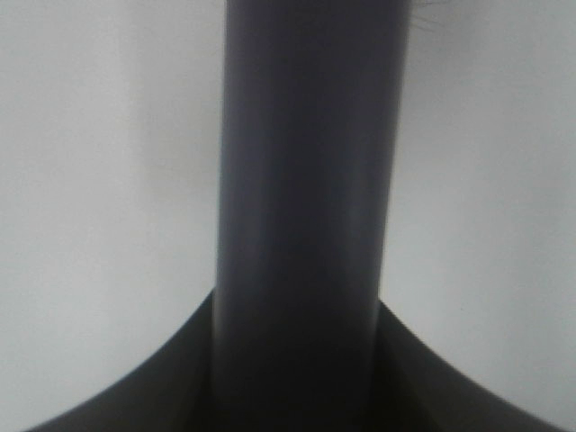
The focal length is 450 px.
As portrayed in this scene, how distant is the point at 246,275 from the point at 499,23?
0.14 metres

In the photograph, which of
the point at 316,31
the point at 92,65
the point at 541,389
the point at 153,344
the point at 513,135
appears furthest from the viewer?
the point at 541,389

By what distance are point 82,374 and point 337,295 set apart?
171 millimetres

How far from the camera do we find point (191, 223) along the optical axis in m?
0.19

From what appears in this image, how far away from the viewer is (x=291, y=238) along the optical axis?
0.08 m

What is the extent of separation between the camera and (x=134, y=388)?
0.07 meters

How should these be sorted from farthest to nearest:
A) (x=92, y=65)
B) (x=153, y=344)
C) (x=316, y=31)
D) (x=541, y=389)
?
(x=541, y=389), (x=153, y=344), (x=92, y=65), (x=316, y=31)

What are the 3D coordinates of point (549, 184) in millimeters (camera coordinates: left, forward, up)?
(-111, 193, 7)

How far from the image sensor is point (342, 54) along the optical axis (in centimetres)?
8.1

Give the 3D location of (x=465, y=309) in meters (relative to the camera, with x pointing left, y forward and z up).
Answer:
(-0.083, 0.213, -0.051)

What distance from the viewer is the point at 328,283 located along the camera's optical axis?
8.5 cm

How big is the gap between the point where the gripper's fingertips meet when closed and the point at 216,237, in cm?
7.7

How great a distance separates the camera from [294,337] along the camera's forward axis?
0.280 feet

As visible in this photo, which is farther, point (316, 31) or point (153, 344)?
point (153, 344)

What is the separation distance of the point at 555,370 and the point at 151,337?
0.20 m

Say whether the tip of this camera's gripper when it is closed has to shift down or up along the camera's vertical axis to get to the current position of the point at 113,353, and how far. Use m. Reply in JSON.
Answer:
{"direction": "down", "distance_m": 0.038}

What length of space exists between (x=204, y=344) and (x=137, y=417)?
0.96 inches

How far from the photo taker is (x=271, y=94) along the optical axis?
0.266 feet

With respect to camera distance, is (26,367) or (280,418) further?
(26,367)

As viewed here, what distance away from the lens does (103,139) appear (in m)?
0.17

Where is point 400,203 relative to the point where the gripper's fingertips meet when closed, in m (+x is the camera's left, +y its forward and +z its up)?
(-0.047, 0.070, 0.030)

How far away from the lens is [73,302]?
0.636 feet

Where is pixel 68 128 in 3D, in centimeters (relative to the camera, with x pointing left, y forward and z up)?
(8.1, 16.8, 2.7)

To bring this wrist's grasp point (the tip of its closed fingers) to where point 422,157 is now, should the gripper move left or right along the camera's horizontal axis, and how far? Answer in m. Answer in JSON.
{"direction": "right", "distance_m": 0.054}

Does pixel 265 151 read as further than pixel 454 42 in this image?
No
